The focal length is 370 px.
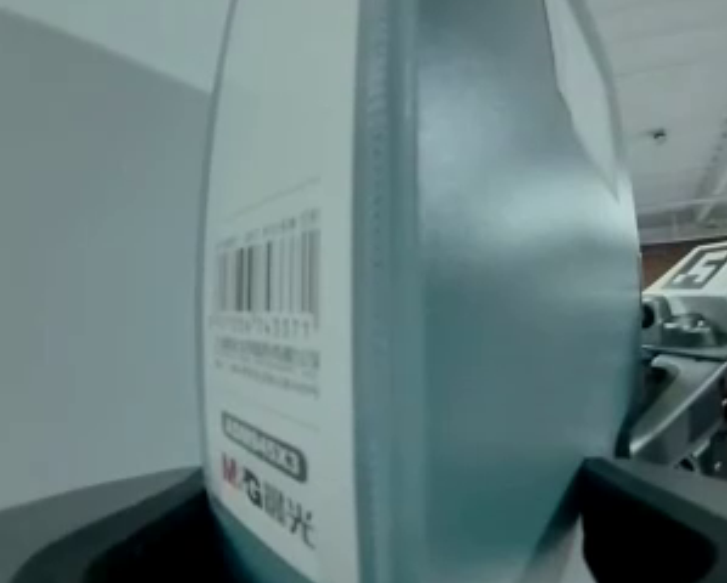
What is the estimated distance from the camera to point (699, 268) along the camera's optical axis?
7.70 inches

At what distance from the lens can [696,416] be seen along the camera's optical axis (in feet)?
0.457

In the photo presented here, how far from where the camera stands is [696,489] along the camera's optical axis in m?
0.052

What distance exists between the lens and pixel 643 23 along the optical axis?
4.228ft

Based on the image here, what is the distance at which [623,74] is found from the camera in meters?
1.699

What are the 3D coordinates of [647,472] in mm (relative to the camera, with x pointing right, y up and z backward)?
(68, -45, -68)

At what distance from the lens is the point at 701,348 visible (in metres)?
0.168

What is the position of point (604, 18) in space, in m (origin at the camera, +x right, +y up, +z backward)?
(1.171, 1.401, -1.336)

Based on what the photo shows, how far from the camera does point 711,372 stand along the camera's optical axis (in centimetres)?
14.7

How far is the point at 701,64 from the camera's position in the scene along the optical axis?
1.419 m

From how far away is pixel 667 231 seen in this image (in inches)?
147.88

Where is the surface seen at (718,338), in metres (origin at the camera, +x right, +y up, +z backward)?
(0.217, -0.031, -0.164)
